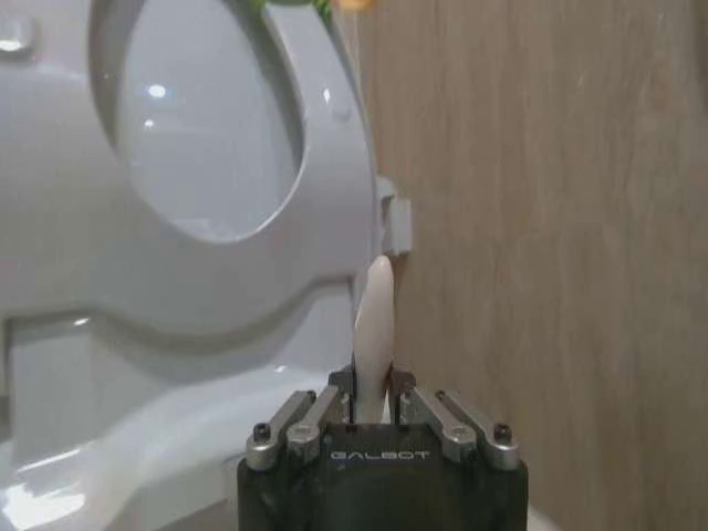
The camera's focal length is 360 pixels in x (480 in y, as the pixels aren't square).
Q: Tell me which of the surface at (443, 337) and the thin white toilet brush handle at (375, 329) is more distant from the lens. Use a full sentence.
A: In this photo, of the surface at (443, 337) and the thin white toilet brush handle at (375, 329), the more distant one is the surface at (443, 337).
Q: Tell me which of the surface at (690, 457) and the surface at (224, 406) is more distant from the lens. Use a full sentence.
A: In this photo, of the surface at (690, 457) and the surface at (224, 406), the more distant one is the surface at (690, 457).
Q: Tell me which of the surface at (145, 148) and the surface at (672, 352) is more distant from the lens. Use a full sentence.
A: In this photo, of the surface at (145, 148) and the surface at (672, 352), the more distant one is the surface at (672, 352).
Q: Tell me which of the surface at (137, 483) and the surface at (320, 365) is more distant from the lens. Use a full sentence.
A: In this photo, of the surface at (137, 483) and the surface at (320, 365), the more distant one is the surface at (320, 365).
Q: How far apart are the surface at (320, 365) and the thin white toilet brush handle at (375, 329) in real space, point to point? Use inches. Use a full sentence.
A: The distance from the surface at (320, 365) to the thin white toilet brush handle at (375, 329) is 9.7 inches.
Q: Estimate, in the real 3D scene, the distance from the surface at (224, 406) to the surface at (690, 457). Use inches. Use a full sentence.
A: Between the surface at (224, 406) and the surface at (690, 457), the distance is 21.6 inches.
